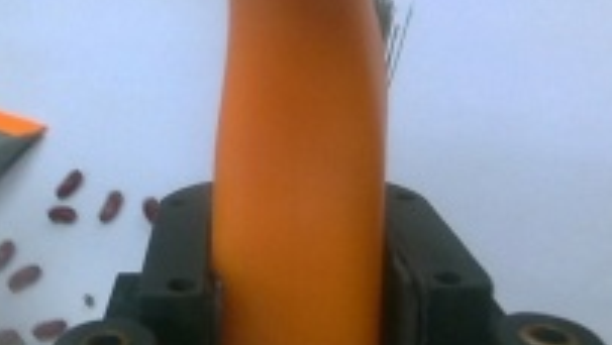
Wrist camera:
nearer the camera? the spot at pixel (56, 28) or the spot at pixel (562, 249)
Use a full sentence.
Answer: Between the spot at pixel (56, 28) and the spot at pixel (562, 249), the lens is nearest to the spot at pixel (562, 249).
distance the spot at pixel (156, 92) and the spot at pixel (153, 10)
Use a full sentence.
Answer: Measured in 3D, the distance from the spot at pixel (156, 92) to the spot at pixel (153, 10) is 83 mm.
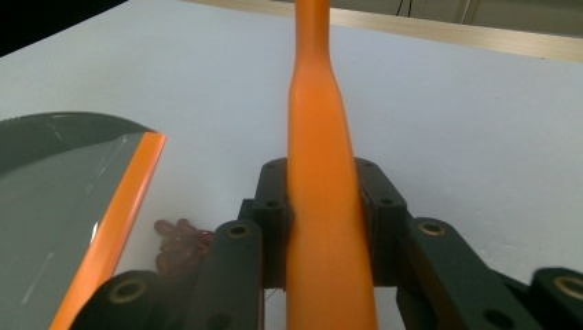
nearer the camera? the spot at pixel (519, 73) or the spot at pixel (461, 26)
Use a full sentence.
Answer: Between the spot at pixel (519, 73) and the spot at pixel (461, 26), the lens is nearest to the spot at pixel (519, 73).
distance the spot at pixel (409, 73) and the spot at pixel (301, 303)
Use a full sentence.
Answer: Measured in 3D, the distance from the spot at pixel (409, 73) to the spot at pixel (301, 303) is 265 mm.
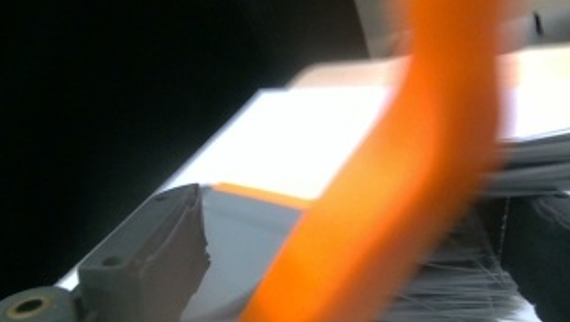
nearer the camera? the spot at pixel (516, 160) or the spot at pixel (254, 128)
Use a full sentence.
Answer: Between the spot at pixel (516, 160) and the spot at pixel (254, 128), the lens is nearest to the spot at pixel (516, 160).
distance the spot at pixel (195, 165) and the spot at pixel (254, 128)
Use a full sentence.
Answer: Measured in 3D, the distance from the spot at pixel (195, 165) to the spot at pixel (254, 128) is 80 mm.
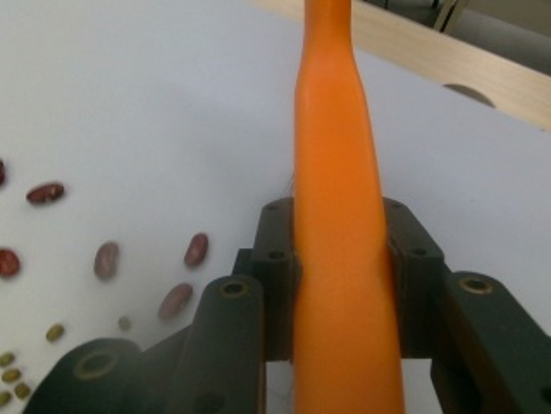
nearer the camera? the spot at pixel (481, 21) or the spot at pixel (333, 375)
Use a full sentence.
Answer: Between the spot at pixel (481, 21) and the spot at pixel (333, 375), the lens is nearest to the spot at pixel (333, 375).
distance the spot at pixel (314, 76) and the spot at pixel (481, 21)
Use a full sentence.
Answer: Measured in 3D, the distance from the spot at pixel (314, 76) to the spot at pixel (481, 21) is 1376 mm.
